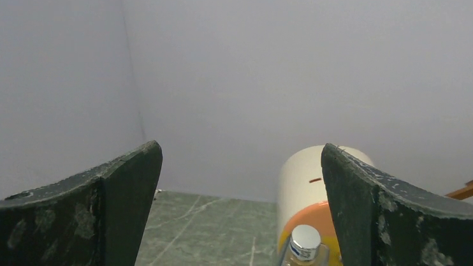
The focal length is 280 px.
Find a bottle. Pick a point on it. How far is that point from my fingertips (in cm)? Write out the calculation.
Where the fingertips would meet: pixel (240, 147), depth ≈ 14.9 cm
Bottle: pixel (303, 243), depth ≈ 30.4 cm
Ahead = object depth - fingertip depth = 30.4 - 14.9 = 15.5 cm
Right of the fingertips ≈ 6.4 cm
Down from the fingertips ≈ 12.6 cm
Distance = √(ahead² + right² + down²) = √(15.5² + 6.4² + 12.6²) = 21.0 cm
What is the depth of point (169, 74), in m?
0.62
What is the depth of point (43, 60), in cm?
37.5
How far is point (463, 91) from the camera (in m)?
0.57
